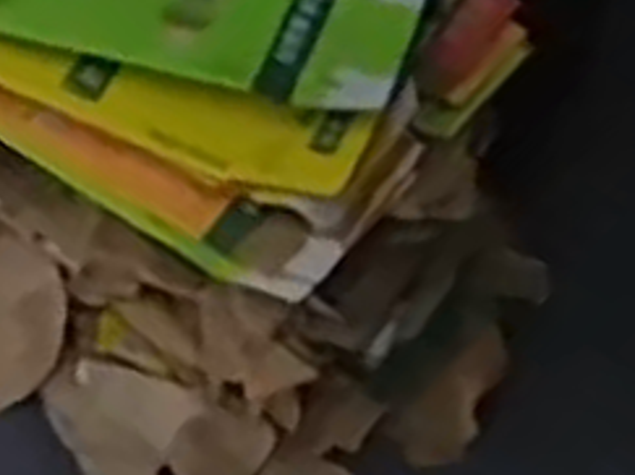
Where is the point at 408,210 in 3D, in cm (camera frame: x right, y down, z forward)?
(8.3, -2.5, 166.7)

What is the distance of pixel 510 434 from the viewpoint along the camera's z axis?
6.229 feet

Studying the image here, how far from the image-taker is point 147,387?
1811 millimetres

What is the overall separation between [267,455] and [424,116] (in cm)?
37.7

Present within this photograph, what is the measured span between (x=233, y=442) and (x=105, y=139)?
1.229ft

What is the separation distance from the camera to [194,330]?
1828 mm

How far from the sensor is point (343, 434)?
6.058ft

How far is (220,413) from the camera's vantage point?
178.9cm

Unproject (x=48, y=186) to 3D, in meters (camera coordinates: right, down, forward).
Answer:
(-0.270, -0.051, 1.807)

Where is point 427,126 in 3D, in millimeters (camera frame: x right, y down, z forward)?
(102, -103, 1692)

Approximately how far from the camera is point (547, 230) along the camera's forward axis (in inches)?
79.22

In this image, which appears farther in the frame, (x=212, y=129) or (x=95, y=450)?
(x=95, y=450)

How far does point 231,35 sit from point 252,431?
0.426 m

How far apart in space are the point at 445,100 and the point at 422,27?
0.086 metres

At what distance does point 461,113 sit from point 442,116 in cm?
3.8

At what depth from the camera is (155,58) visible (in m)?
1.569

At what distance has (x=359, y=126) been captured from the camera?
5.212ft

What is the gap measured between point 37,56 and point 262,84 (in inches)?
7.87

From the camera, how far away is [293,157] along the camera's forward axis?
1.562 metres
